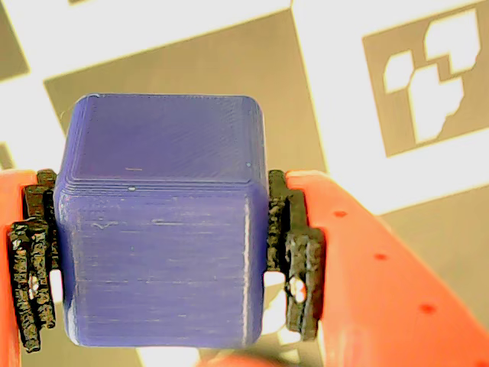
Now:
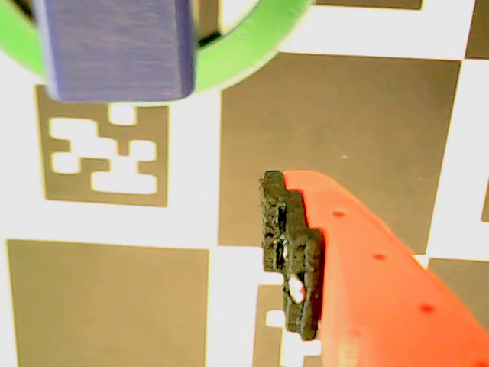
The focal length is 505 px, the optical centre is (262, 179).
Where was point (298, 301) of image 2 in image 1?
on the gripper
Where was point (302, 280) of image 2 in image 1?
on the gripper
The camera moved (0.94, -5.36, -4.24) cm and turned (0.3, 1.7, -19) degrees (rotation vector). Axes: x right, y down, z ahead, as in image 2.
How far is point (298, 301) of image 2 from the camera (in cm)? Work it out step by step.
Same point in image 1: it moves with the camera, so can't triangulate
Estimated depth ≈ 9.9 cm
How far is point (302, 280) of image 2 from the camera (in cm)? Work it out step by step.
Same point in image 1: it moves with the camera, so can't triangulate
Estimated depth ≈ 9.9 cm
